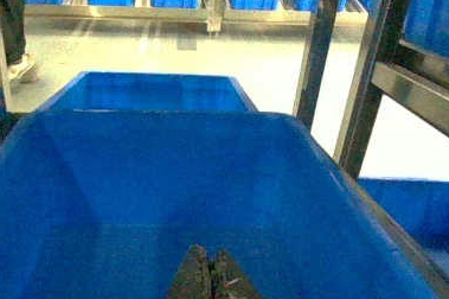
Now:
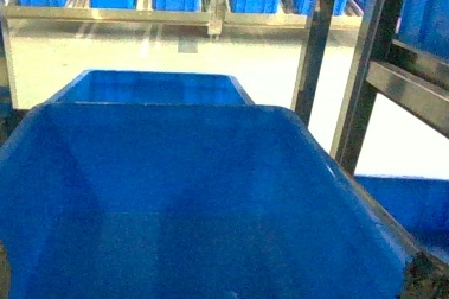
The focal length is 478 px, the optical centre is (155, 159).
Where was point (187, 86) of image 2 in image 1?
[186, 87]
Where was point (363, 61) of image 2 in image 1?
[368, 61]
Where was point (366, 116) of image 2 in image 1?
[371, 118]
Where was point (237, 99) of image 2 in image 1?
[238, 101]
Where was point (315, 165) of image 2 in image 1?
[322, 178]
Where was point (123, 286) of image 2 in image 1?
out of view
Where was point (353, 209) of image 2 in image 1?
[366, 231]
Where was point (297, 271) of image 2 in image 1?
[304, 289]
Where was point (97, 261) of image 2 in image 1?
[93, 278]
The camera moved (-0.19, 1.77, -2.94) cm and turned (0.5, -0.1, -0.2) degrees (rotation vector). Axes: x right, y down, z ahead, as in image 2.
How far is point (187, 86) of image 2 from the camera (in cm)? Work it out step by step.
In image 1: (186, 87)
Lens distortion: small
With the camera's turn undone = (186, 87) rotated by (-0.5, 0.1, 0.2) degrees = (187, 91)
Disparity in y = 91 - 86 = 5 px, too small to triangulate
Depth by eye ≈ 104.8 cm
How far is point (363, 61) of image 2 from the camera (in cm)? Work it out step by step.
In image 1: (368, 61)
Lens distortion: small
With the camera's turn undone = (368, 61) rotated by (-0.5, 0.1, 0.2) degrees = (369, 66)
Disparity in x = 369 - 363 = 6 px, too small to triangulate
Depth by eye ≈ 94.1 cm
